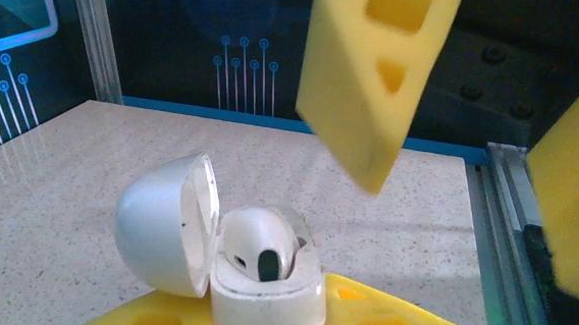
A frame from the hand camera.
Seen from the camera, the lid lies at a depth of 6.4 cm.
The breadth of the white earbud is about 1.4 cm.
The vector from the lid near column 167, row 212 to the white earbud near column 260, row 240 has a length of 1.6 cm.
